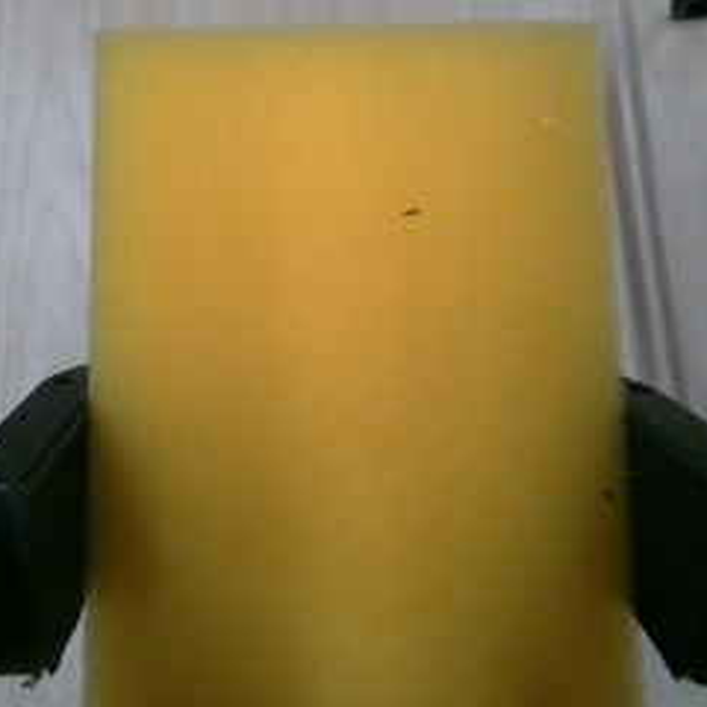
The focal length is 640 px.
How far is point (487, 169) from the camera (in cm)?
8.1
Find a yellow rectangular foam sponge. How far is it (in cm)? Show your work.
Position in the image: (357, 366)
Endpoints: (92, 365), (617, 365)
Size in pixels = 617 - 92 = 525 px
True size ~ 6.7 cm
Distance from the camera = focal length * true size / size in pixels = 640 * 6.7 / 525 = 8.2 cm
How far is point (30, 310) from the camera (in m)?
0.173
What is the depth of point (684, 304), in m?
0.161
